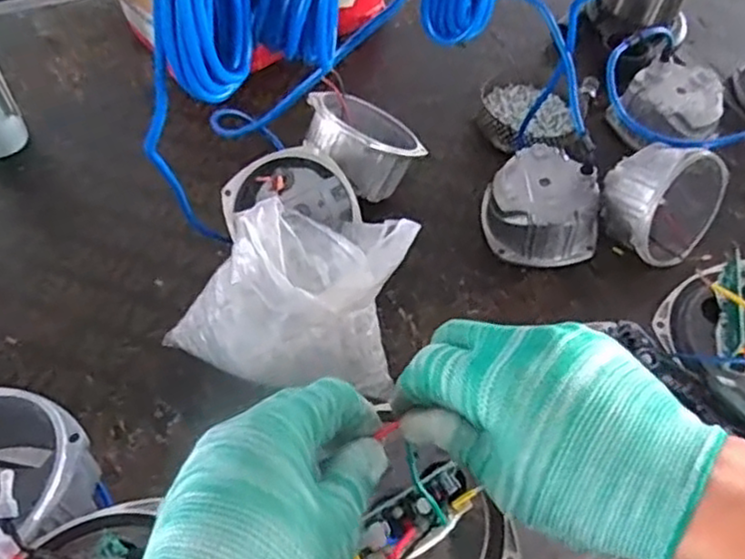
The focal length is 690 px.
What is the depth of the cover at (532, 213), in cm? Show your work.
Edges: (539, 144), (539, 267)
True span: about 14.4 cm
Apparent span = 267 - 144 = 123 px
Distance = focal length * true span / apparent span = 690 * 14.4 / 123 = 80.8 cm
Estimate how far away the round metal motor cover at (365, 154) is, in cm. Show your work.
Edges: (308, 94), (402, 177)
True span: about 14.9 cm
Apparent span = sqrt((402 - 308)^2 + (177 - 94)^2) = 125 px
Distance = focal length * true span / apparent span = 690 * 14.9 / 125 = 82.2 cm
